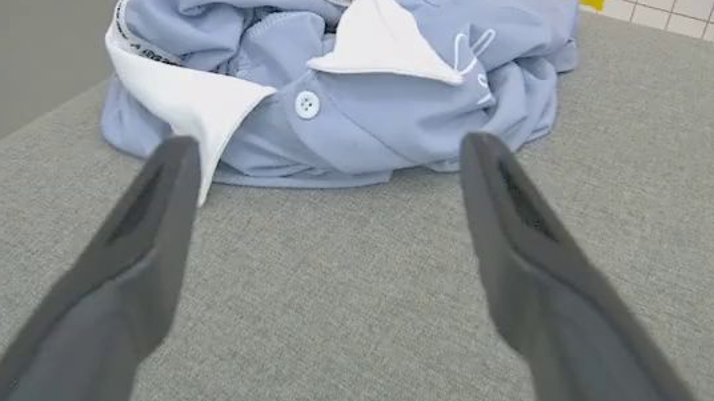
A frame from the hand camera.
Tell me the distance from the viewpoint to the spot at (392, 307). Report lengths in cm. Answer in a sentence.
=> The distance between the lens and the spot at (392, 307) is 27.0 centimeters.
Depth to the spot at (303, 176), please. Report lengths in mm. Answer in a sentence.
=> The distance from the camera to the spot at (303, 176) is 322 millimeters.
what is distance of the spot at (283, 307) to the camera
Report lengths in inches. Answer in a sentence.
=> The camera sees the spot at (283, 307) at a depth of 10.6 inches.
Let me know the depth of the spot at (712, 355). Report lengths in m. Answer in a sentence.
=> The spot at (712, 355) lies at roughly 0.254 meters from the camera.
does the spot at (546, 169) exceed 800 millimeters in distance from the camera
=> No.
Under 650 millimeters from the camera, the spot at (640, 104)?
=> Yes.
